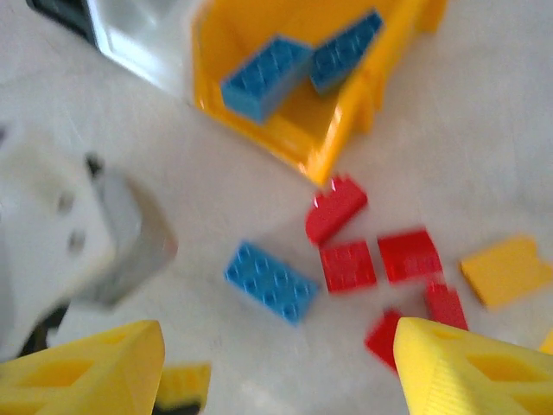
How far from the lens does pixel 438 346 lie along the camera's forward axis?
0.072 meters

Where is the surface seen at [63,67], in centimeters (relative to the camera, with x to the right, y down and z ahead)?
(-22.3, -15.0, 35.9)

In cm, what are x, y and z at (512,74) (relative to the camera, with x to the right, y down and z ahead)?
(16.4, -9.1, 22.9)

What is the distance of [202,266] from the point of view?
273 mm

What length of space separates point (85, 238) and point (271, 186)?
16.6 centimetres

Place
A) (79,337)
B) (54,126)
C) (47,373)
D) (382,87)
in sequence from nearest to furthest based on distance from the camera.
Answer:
(47,373) → (382,87) → (79,337) → (54,126)

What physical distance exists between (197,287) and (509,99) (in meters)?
0.263

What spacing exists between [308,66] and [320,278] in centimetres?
15.0

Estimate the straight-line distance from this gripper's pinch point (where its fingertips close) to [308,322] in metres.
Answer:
0.158

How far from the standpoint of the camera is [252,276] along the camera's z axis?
23.7 centimetres

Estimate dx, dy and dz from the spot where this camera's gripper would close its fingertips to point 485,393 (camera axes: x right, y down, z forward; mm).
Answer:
(34, -4, -36)

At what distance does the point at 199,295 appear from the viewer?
27.0cm

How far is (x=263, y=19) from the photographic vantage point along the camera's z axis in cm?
25.5

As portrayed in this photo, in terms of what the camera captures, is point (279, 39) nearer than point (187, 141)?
Yes

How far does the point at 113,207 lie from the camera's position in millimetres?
118

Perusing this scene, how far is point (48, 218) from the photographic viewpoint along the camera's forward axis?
124 millimetres

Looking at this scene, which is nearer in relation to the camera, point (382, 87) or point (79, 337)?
point (382, 87)

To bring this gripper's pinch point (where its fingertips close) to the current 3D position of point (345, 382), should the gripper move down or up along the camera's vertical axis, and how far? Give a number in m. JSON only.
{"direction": "down", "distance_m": 0.082}

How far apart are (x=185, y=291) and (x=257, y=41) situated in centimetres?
20.6

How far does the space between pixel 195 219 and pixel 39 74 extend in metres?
0.261

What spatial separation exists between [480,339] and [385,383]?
171 mm

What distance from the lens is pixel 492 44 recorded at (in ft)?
0.776

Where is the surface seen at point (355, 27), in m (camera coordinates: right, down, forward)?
(0.060, -0.131, 0.243)

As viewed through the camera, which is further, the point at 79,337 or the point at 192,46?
the point at 79,337

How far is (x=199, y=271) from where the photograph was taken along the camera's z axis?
10.76 inches

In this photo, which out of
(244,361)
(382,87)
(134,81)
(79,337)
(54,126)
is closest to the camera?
(382,87)

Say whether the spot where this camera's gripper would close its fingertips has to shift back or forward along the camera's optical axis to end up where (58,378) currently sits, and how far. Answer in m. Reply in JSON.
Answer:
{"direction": "back", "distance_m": 0.021}
